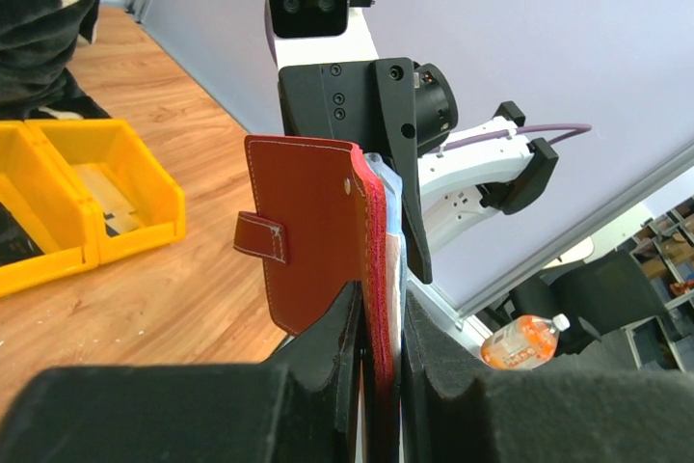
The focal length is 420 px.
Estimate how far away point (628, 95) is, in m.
0.73
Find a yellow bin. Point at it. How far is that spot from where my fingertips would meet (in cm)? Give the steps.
Where the fingertips would meet: pixel (383, 287), depth ≈ 14.9 cm
Yellow bin: pixel (97, 144), depth ≈ 56.2 cm
Forward = object depth - fingertip depth = 56.2 - 14.9 = 41.3 cm
Right of the fingertips ≈ -39.1 cm
Down from the fingertips ≈ -14.3 cm
Total distance = √(forward² + right² + down²) = √(41.3² + (-39.1)² + (-14.3)²) = 58.6 cm
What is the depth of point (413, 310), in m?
0.11
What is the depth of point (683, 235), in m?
4.97
